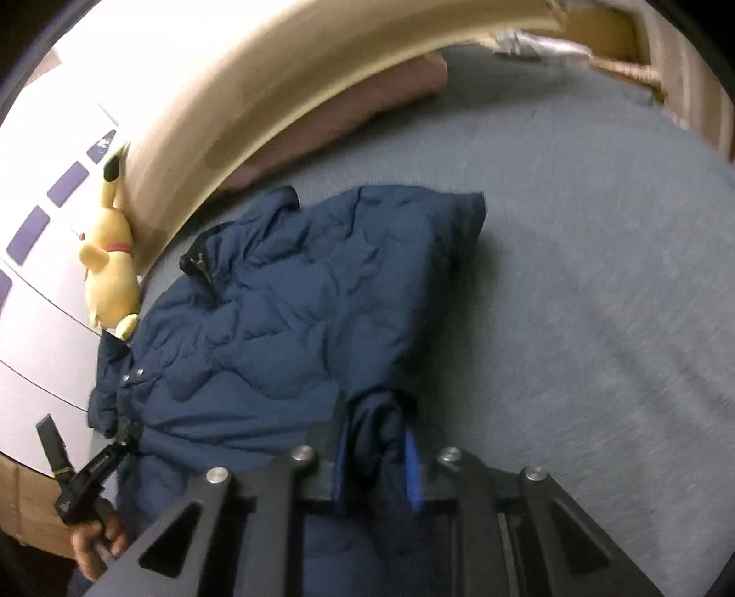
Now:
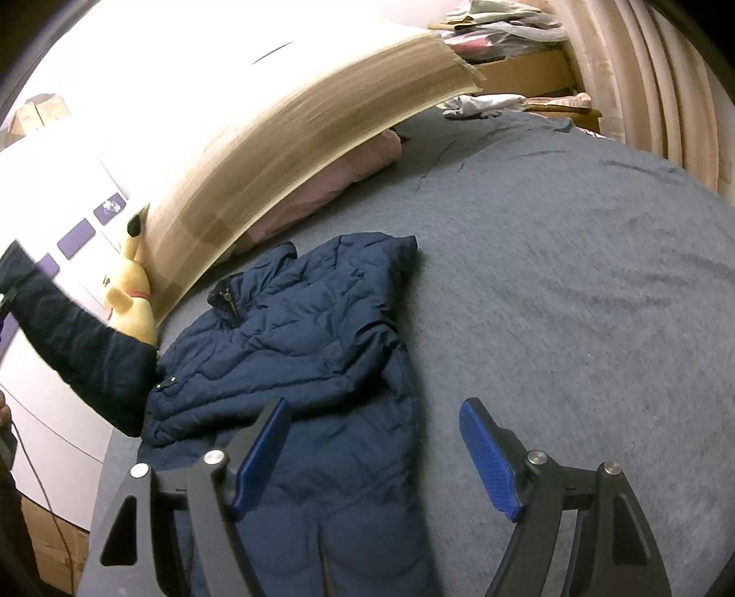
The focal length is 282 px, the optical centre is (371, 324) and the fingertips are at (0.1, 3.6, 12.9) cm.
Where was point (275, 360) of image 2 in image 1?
[245, 395]
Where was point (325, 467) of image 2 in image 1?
out of view
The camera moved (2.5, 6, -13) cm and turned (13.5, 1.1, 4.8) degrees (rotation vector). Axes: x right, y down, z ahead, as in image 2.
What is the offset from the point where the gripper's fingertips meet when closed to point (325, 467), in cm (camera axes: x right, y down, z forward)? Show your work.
Match in image 1: out of view, so can't triangulate
Depth ~ 18.8 cm
Right of the camera ~ -3.4 cm
Down from the camera ~ 10.6 cm
From the fingertips = (right, down, depth) - fingertips = (-3.4, 10.6, 18.8) - (0.1, 3.6, 12.9) = (-3.5, 7.0, 5.9) cm
Between the fingers? no
